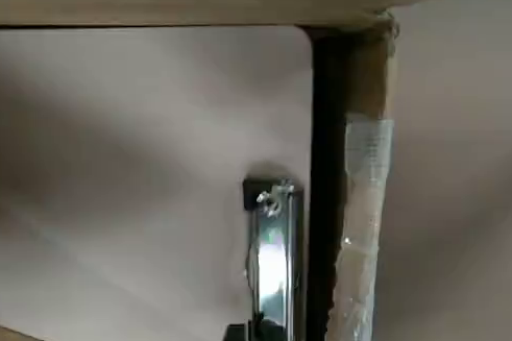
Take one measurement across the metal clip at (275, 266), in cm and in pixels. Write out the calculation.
Physical size ≈ 4.8 cm
Endpoints: (272, 179), (278, 324)
Size in pixels = √((278 − 272)² + (324 − 179)²) = 145 px
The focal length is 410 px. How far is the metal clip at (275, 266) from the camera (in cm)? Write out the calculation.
Depth = focal length × physical size / size in pixels = 410 × 4.8 / 145 = 13.6 cm
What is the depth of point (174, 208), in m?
0.14
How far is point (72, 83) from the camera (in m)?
0.13
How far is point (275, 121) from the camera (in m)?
0.13
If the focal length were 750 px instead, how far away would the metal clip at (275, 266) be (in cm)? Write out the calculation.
Depth = focal length × physical size / size in pixels = 750 × 4.8 / 145 = 24.8 cm
